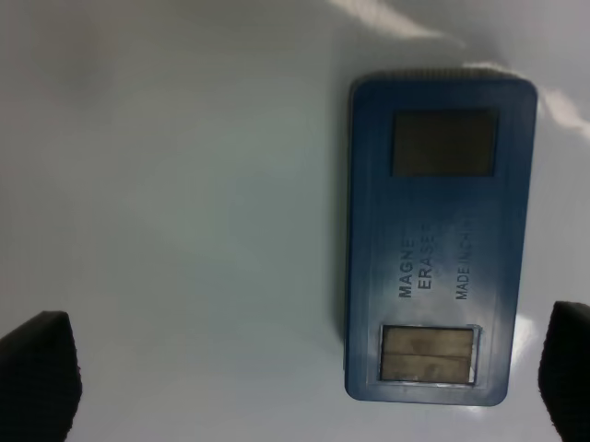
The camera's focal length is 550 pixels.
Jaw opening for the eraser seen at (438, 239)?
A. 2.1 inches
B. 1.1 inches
A
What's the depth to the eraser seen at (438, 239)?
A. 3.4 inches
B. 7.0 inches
B
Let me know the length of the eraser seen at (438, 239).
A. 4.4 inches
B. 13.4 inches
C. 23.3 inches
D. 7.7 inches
A
